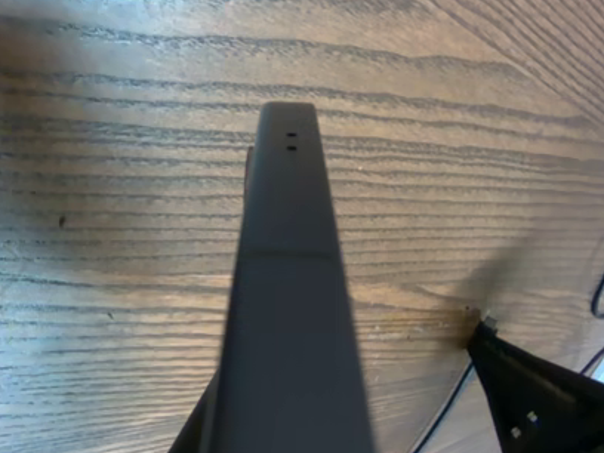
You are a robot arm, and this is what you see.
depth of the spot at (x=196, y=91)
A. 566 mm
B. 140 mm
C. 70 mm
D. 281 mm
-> B.
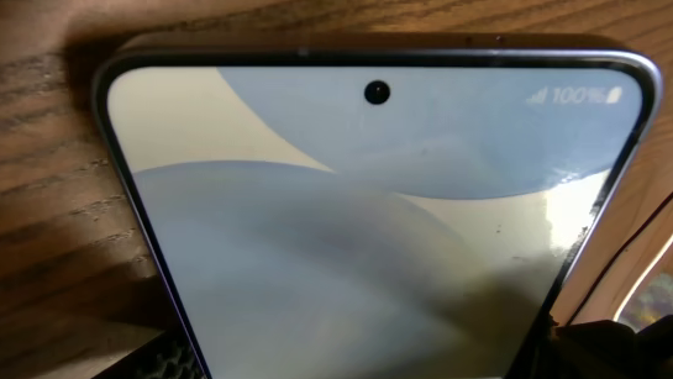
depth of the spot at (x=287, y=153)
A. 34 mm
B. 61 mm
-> B.
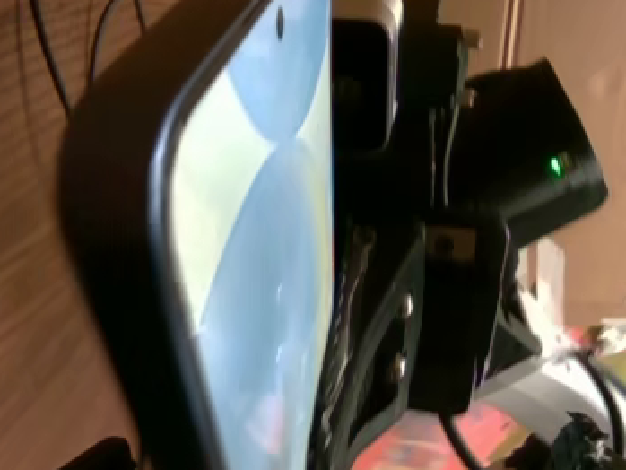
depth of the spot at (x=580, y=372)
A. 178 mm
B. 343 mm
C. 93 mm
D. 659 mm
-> B.
